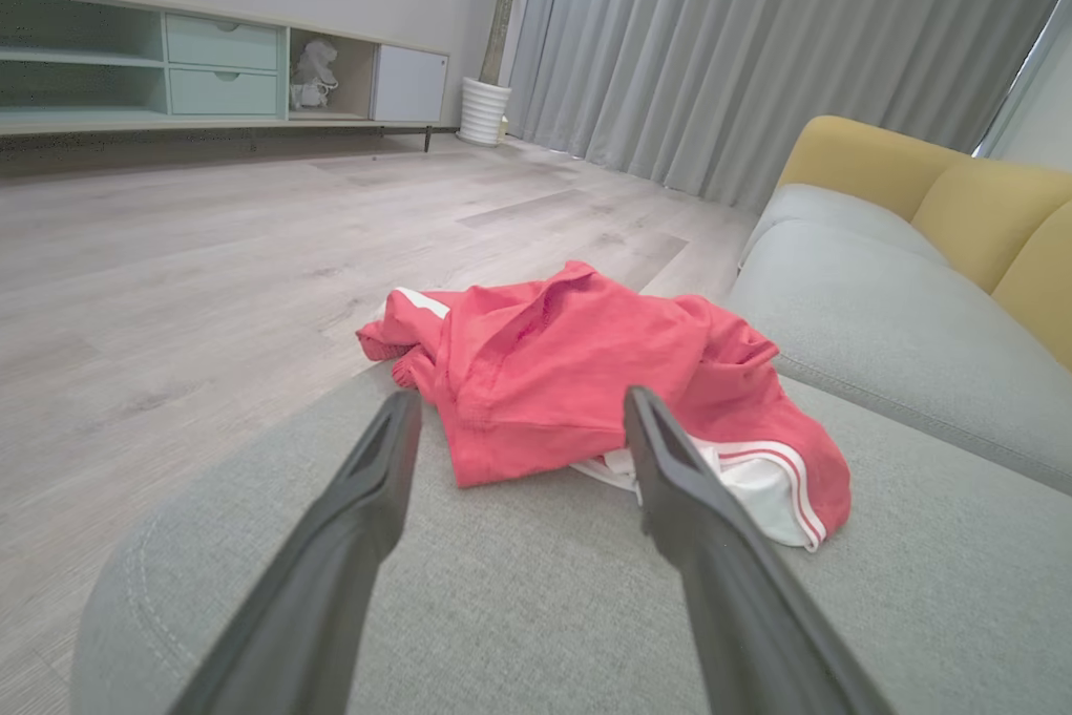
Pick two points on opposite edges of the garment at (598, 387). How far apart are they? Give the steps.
Actual size: about 32.7 cm
Edge pixels: (361, 345), (821, 428)
Apparent size = sqrt((821 - 361)^2 + (428 - 345)^2) = 467 px
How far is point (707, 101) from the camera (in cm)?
333.4
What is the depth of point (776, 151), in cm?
328.1
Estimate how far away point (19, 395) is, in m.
0.731
